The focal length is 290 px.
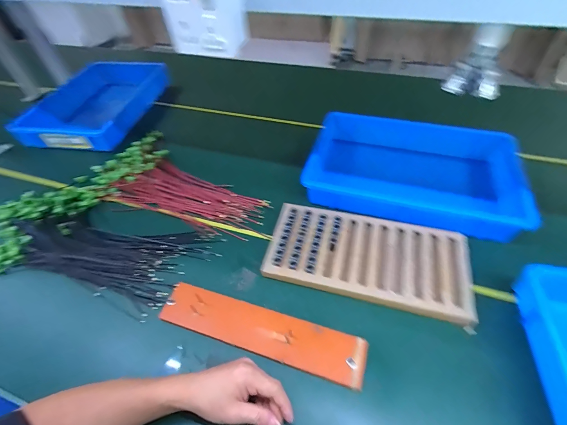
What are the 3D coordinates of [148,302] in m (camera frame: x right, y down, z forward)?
(-0.238, 0.159, 0.516)

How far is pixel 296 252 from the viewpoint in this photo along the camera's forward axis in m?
0.546

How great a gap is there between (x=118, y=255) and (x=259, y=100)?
0.882m

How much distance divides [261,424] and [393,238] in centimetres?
37.7

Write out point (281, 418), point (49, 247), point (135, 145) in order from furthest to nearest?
point (135, 145), point (49, 247), point (281, 418)

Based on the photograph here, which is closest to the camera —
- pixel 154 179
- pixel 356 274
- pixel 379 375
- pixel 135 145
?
pixel 379 375

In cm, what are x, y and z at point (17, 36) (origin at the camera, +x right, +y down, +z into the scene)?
(-103.9, -68.6, 114.2)

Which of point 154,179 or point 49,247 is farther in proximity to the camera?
point 154,179

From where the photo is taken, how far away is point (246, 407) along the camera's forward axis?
1.233 feet

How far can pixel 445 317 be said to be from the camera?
47.2 centimetres

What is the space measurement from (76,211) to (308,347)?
1.845 ft

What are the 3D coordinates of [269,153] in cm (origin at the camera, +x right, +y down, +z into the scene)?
(-5.2, -21.7, 107.1)

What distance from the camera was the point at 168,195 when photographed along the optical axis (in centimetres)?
66.6

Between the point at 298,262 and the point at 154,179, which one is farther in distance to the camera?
the point at 154,179

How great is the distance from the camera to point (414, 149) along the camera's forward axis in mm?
743

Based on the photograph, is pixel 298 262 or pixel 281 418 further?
pixel 298 262

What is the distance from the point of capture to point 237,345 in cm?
47.2

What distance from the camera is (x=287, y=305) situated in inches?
20.03

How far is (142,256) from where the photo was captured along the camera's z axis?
22.36 inches

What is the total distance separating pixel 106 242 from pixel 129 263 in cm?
7.6

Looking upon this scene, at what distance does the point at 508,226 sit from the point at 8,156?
117.4 centimetres

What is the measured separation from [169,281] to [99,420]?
0.720ft

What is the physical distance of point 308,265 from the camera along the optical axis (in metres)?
0.530
